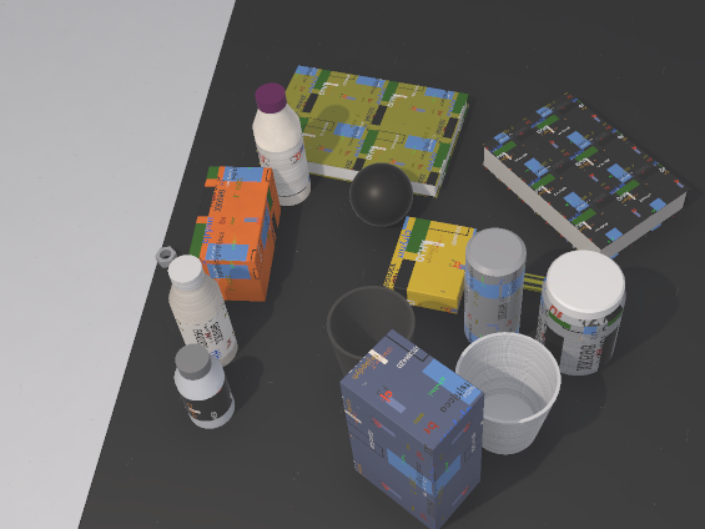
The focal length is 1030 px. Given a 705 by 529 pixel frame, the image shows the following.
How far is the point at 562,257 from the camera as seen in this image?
3.003ft

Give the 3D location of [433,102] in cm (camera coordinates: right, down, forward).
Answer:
(9.2, -18.3, 116.4)

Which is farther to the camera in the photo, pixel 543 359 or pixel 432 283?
pixel 432 283

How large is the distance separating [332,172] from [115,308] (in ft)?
3.338

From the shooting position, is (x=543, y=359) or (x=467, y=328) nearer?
(x=543, y=359)

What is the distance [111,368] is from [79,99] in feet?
2.460

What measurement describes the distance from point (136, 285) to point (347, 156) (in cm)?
103.7

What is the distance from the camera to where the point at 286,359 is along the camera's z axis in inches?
39.55

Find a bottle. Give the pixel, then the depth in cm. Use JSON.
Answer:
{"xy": [204, 387], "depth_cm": 91.3}

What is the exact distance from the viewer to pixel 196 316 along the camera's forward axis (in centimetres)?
92.8

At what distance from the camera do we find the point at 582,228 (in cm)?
102.8

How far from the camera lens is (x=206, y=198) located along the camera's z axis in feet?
3.417

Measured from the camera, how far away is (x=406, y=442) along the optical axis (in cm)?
78.6

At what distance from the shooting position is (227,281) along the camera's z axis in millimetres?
1023

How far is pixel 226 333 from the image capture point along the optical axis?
38.41 inches

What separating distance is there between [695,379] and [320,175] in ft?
1.481

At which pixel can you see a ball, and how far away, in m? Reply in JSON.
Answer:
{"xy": [381, 194], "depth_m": 1.042}

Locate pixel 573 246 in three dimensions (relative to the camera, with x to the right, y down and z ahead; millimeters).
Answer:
(227, -19, 1056)

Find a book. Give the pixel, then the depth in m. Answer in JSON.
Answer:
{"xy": [584, 177], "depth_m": 1.067}
